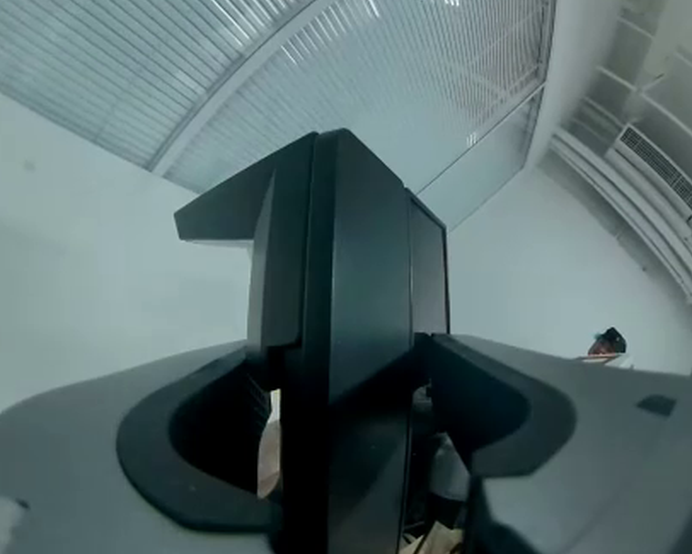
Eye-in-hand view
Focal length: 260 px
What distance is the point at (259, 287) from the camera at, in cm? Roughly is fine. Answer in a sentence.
The point at (259, 287) is at a depth of 10 cm.
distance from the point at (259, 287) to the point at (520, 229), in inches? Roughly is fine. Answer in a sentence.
The straight-line distance between the point at (259, 287) and the point at (520, 229) is 106 in.
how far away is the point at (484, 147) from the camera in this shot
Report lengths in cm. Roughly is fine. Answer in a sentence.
From the lens, the point at (484, 147) is about 137 cm away.
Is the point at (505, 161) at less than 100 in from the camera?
Yes
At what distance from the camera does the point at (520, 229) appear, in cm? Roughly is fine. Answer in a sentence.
The distance between the lens and the point at (520, 229) is 216 cm.
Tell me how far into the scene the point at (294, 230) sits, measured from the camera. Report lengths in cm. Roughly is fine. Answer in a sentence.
The distance from the camera to the point at (294, 230) is 10 cm.
